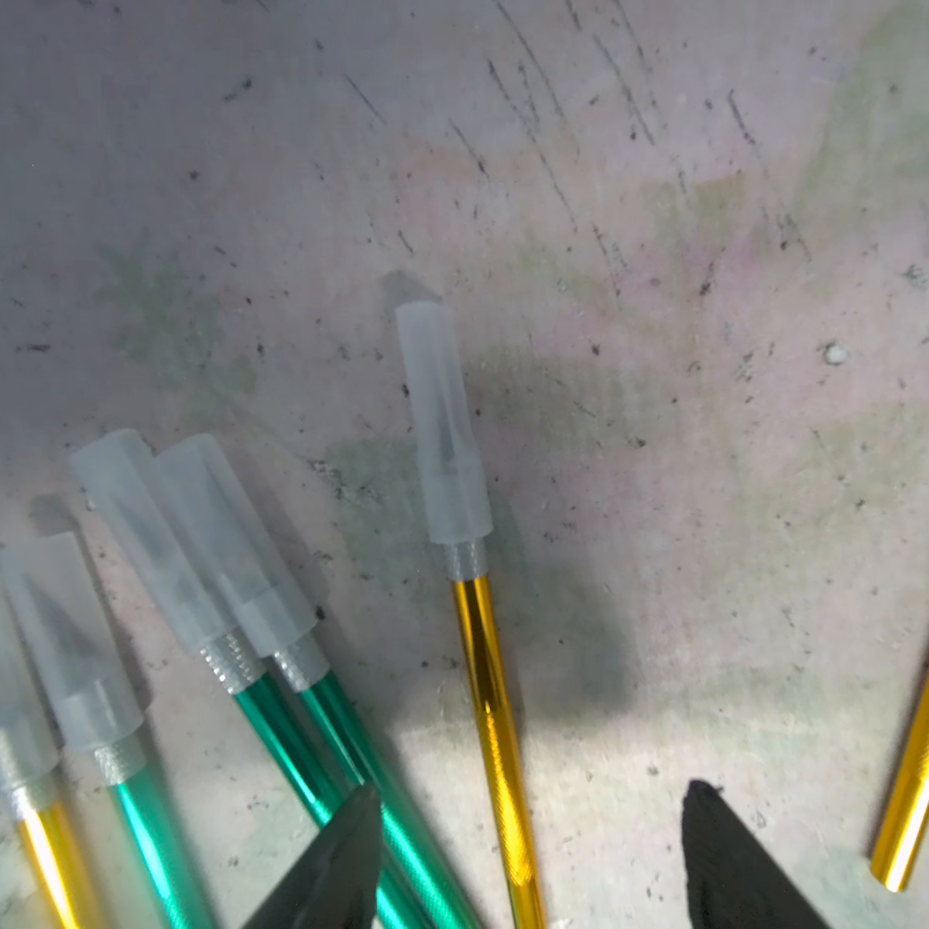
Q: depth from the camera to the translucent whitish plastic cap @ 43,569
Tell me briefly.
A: Maybe 9.9 cm.
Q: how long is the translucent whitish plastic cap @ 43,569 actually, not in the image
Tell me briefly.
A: Approximately 4.0 cm.
